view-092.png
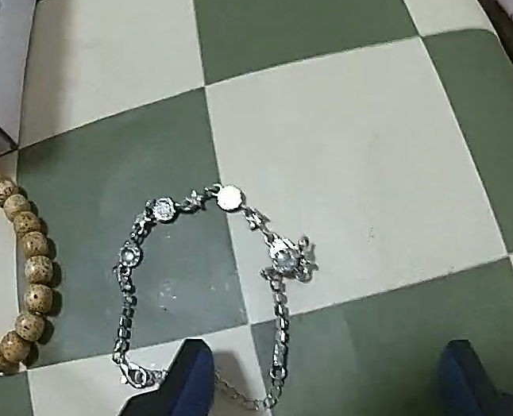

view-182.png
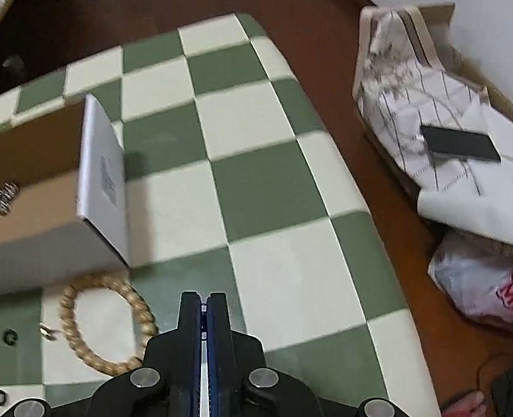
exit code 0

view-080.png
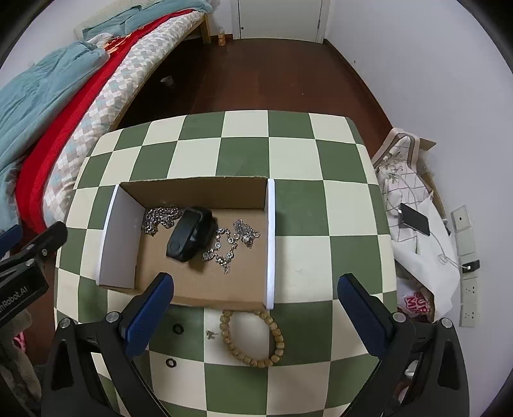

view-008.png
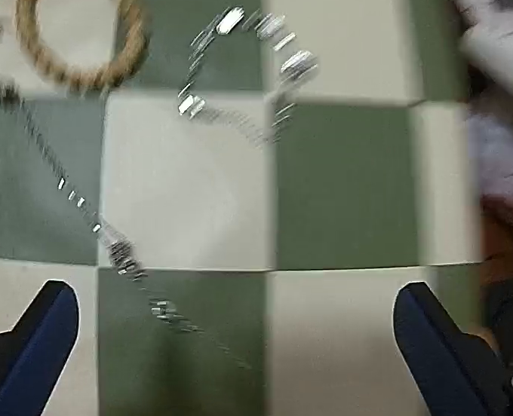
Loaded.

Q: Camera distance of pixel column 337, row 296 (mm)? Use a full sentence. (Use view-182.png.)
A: The depth of pixel column 337, row 296 is 234 mm.
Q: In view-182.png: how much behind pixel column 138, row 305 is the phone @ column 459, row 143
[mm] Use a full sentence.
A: The phone @ column 459, row 143 is farther from the camera than pixel column 138, row 305 by 343 mm.
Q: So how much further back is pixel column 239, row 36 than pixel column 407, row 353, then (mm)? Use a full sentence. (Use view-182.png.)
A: Along the depth axis, pixel column 239, row 36 lies beyond pixel column 407, row 353 by 189 mm.
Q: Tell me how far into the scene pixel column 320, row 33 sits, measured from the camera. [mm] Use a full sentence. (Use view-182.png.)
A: Along the camera's viewing axis, pixel column 320, row 33 is 1135 mm out.
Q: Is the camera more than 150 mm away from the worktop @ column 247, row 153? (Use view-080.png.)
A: Yes
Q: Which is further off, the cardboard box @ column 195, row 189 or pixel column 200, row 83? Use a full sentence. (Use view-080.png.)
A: Depth comparison of the cardboard box @ column 195, row 189 and pixel column 200, row 83: the farther is pixel column 200, row 83.
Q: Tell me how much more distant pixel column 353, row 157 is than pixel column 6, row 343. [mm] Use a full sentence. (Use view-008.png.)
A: Measured from the camera, pixel column 353, row 157 sits behind pixel column 6, row 343 by 132 mm.
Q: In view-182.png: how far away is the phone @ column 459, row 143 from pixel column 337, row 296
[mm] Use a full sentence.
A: The straight-line distance between pixel column 337, row 296 and the phone @ column 459, row 143 is 489 mm.
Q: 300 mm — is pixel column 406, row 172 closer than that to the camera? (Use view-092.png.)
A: Yes
